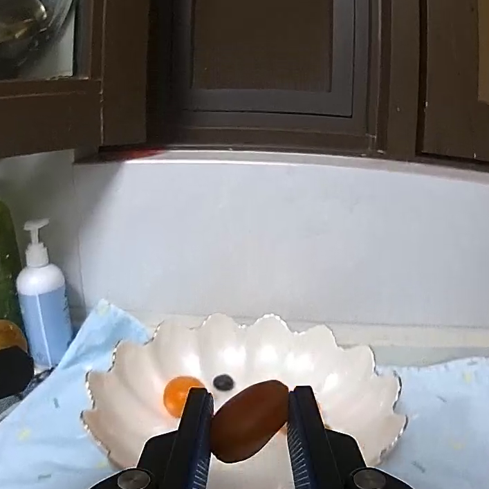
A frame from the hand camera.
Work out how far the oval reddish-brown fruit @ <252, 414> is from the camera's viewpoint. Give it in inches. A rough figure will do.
5
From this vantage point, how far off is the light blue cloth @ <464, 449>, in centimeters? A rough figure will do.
36
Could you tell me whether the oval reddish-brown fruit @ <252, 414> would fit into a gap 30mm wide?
yep
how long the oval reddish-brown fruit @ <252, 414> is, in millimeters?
29
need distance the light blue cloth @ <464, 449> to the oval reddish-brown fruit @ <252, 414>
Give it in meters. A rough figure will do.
0.35
